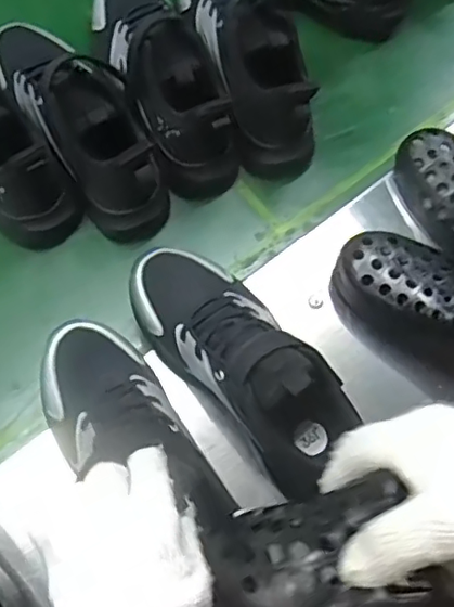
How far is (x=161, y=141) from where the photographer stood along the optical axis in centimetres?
59.8

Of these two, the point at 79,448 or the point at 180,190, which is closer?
the point at 79,448

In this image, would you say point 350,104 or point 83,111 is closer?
point 83,111

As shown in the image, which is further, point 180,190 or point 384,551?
point 180,190

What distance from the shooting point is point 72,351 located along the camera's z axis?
1.611 feet

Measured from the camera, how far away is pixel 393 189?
0.631 metres

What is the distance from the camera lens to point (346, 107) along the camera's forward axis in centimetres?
67.5

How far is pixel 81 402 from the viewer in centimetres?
47.5

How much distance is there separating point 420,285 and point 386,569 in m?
0.272

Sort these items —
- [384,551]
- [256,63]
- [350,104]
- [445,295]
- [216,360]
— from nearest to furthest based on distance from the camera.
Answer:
[384,551] < [216,360] < [445,295] < [256,63] < [350,104]

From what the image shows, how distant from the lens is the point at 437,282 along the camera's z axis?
526mm

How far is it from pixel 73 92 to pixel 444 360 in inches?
15.73

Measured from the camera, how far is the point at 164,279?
1.689 ft

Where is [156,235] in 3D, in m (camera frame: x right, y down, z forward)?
(-0.071, -0.068, 0.632)

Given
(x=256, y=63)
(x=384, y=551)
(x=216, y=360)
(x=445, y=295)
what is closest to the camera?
(x=384, y=551)

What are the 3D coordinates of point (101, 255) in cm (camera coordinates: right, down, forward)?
(-12.5, -4.8, 61.8)

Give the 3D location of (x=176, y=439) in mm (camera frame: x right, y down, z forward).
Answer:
(-36, 95, 440)

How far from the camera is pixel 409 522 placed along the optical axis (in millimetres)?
308

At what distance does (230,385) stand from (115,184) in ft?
0.720

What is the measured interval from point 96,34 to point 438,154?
14.35 inches

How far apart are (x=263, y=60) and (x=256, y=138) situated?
0.070m

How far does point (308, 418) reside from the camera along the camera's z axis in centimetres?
51.4

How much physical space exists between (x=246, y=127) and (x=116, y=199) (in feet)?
0.475
